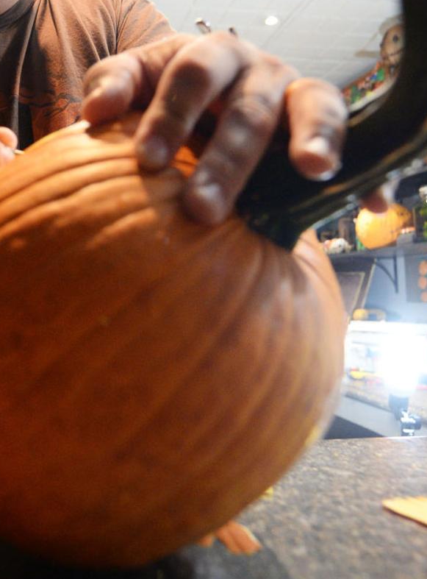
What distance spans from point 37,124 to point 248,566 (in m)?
0.82

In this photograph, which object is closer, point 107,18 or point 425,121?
point 425,121

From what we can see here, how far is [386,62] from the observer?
3.96 meters

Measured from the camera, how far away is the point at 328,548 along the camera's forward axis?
19.3 inches

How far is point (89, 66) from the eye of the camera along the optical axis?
1156 millimetres

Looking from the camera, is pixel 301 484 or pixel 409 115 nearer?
pixel 409 115

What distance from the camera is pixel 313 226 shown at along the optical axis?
1.35ft

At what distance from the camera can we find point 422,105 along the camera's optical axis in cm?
34

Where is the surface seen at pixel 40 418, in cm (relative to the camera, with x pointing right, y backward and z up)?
(-9, -35, -6)

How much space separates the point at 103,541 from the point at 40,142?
23 centimetres

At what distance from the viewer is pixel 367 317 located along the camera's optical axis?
15.7 ft

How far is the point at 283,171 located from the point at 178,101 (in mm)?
68

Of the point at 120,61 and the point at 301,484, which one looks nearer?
the point at 120,61

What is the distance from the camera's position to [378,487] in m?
0.65

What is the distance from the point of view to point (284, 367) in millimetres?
379

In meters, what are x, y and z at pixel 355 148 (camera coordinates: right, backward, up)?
(0.08, -0.37, 0.08)

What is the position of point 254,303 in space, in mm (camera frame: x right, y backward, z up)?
(21, -364, -6)

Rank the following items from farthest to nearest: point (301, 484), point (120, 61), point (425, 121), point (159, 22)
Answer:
point (159, 22) > point (301, 484) > point (120, 61) > point (425, 121)

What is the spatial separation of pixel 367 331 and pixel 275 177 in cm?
379

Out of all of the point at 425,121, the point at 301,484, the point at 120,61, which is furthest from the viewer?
the point at 301,484

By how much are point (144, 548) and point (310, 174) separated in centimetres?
22

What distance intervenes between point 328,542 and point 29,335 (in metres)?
0.27

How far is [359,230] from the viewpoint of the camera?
442cm
